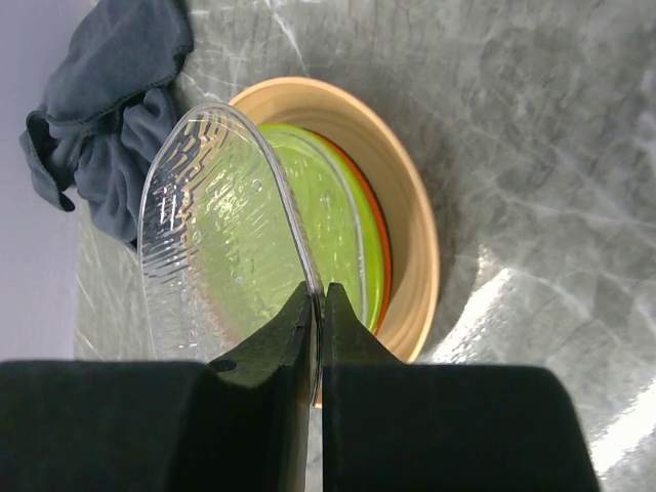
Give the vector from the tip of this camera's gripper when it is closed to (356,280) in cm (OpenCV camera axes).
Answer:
(1.5, -0.1, 4.5)

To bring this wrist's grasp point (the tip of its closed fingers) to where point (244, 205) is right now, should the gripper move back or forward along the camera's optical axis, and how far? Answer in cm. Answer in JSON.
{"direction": "forward", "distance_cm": 4.4}

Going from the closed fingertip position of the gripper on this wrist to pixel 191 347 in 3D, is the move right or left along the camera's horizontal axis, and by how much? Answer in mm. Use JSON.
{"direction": "left", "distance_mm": 73}

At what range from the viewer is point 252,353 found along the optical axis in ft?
0.28

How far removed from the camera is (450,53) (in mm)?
193

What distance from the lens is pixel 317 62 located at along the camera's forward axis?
9.47 inches

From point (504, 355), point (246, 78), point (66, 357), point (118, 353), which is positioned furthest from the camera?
point (66, 357)

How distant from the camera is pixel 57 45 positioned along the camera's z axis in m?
0.39

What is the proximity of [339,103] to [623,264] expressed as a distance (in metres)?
0.15

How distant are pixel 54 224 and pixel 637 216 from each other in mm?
565

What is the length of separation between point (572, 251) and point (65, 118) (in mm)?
375

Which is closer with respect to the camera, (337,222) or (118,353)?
(337,222)

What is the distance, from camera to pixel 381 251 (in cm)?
19.1

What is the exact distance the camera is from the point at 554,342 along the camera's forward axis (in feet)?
0.61

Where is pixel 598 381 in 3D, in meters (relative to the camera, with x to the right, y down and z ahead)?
(0.118, 0.062, 0.179)

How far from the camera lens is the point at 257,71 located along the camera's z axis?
0.27 metres

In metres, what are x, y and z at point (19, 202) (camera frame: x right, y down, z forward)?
(-0.352, -0.047, 0.445)

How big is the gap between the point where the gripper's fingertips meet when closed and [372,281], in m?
0.05

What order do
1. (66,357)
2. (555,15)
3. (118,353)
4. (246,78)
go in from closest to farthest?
(555,15)
(246,78)
(118,353)
(66,357)

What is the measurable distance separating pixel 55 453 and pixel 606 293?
0.20 m

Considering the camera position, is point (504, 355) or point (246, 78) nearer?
point (504, 355)

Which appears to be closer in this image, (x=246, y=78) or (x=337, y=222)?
(x=337, y=222)

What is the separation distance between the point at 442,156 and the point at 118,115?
0.27 meters

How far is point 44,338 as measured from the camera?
0.56m

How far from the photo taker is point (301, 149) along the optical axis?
0.21 m

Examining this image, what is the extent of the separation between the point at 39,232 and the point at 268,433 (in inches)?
21.25

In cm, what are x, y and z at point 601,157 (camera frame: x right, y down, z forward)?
(10.9, -3.6, 16.3)
